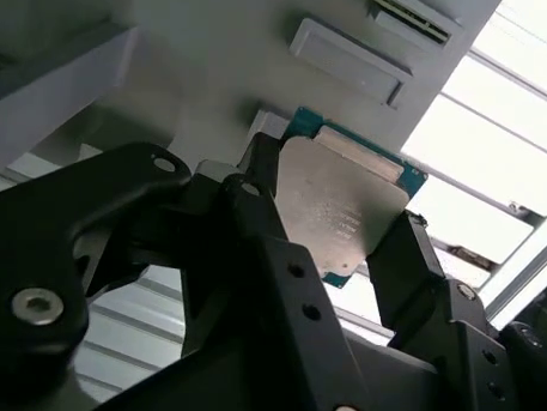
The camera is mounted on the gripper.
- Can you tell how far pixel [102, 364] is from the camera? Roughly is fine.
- about 14 inches
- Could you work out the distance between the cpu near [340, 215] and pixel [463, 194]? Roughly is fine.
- about 6 inches
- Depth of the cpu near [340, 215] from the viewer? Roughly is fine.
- about 6 inches
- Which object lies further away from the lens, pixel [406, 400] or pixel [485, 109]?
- pixel [485, 109]
